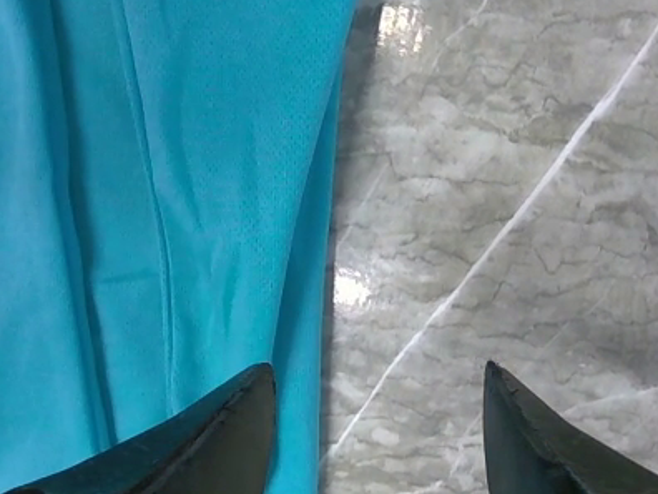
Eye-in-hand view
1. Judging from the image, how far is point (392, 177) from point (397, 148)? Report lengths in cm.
0.9 centimetres
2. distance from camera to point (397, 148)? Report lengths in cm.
20.9 centimetres
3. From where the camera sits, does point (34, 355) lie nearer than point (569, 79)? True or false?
False
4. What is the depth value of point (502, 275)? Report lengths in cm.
20.7 centimetres
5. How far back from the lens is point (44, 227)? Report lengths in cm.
23.9 centimetres
